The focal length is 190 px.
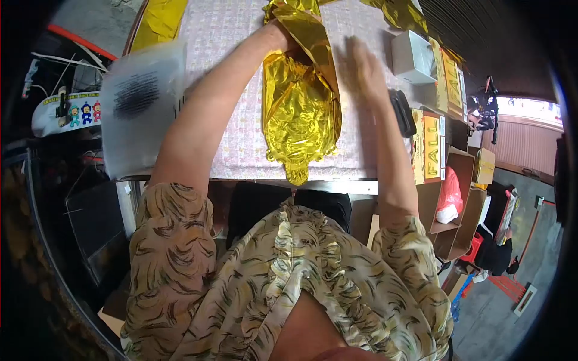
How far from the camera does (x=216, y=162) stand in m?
0.31

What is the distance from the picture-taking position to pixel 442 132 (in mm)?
381

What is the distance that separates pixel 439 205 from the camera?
0.79 meters

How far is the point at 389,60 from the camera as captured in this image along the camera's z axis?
33.7 cm

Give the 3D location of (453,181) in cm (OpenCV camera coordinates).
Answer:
(95.4, 1.0, 72.6)

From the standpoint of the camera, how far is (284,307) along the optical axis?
17.1cm

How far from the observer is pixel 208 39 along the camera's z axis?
0.28 meters

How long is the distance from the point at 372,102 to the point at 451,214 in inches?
38.07

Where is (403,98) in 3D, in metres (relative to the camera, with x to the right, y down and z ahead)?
(0.273, -0.189, 0.335)

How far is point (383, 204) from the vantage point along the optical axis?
1.087 feet

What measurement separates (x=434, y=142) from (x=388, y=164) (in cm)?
24.2

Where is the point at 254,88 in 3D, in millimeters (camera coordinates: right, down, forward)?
(-58, -171, 316)

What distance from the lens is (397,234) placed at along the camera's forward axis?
0.27 metres

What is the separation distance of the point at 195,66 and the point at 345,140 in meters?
0.34

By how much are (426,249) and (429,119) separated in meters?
0.35

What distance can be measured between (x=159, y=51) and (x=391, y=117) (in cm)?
48.9

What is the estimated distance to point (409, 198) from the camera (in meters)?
0.29

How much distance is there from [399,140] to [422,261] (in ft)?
0.71
